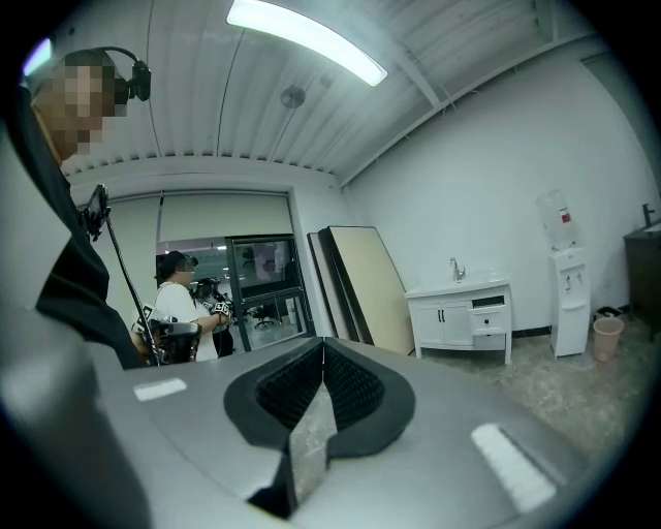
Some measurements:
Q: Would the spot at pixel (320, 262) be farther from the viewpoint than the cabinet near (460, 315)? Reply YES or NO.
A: YES
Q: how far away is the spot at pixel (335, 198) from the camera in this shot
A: ~268 centimetres
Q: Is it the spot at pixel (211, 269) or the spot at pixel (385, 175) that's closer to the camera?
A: The spot at pixel (211, 269)
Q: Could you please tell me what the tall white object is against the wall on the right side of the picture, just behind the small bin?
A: A water dispenser
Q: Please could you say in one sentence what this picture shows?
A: The picture shows a gripper's wide-angle view of a room with two people on the left and a sink cabinet and water dispenser along the wall on the right.
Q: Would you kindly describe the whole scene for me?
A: This is a fisheye view of a white-walled room with a bright ceiling light, with a grey gripper with black textured pads in the foreground. On the left, a person wearing a head-mounted device stands close by, and another person in a white shirt and dark cap is near the window. Large panels lean against the back wall, and a white sink cabinet, a water dispenser and a small bin are on the right.
